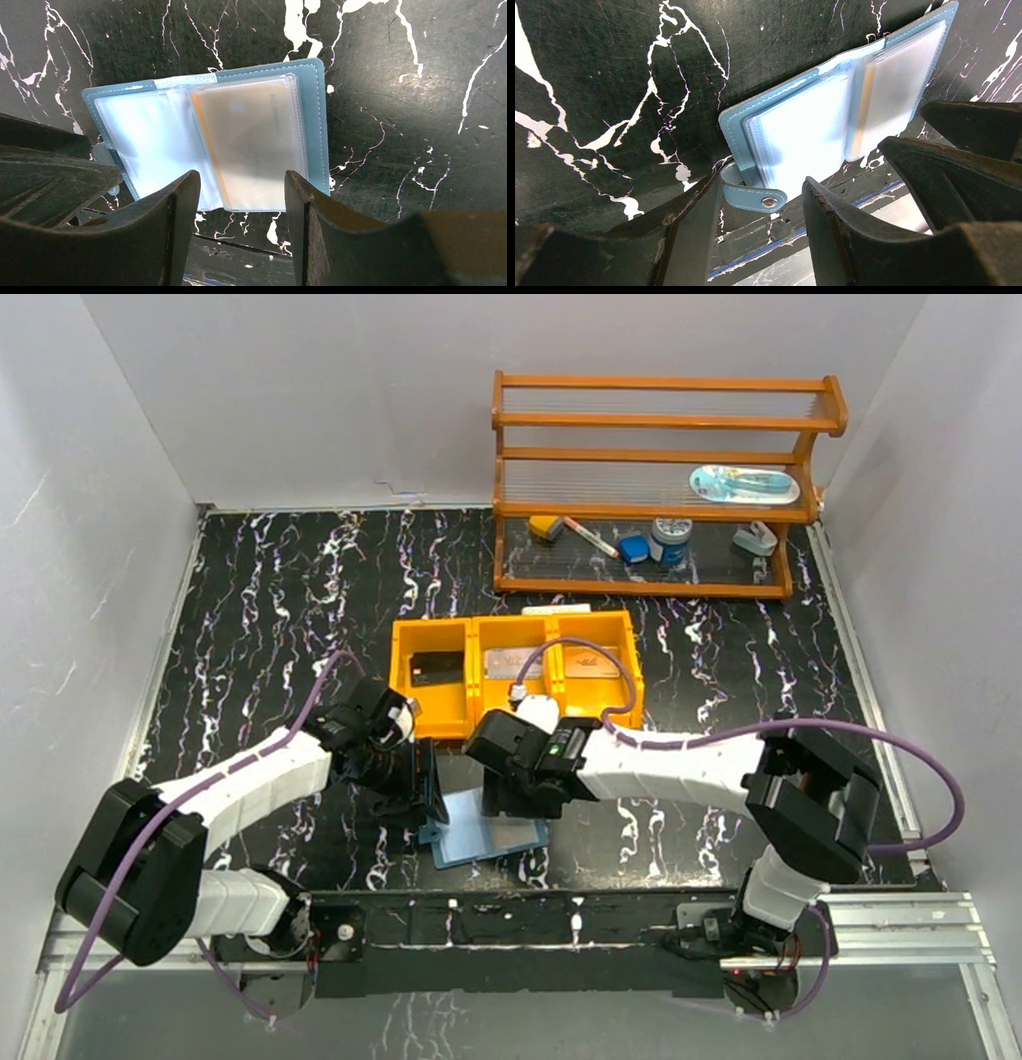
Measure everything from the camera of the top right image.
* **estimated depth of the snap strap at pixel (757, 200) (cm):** 16
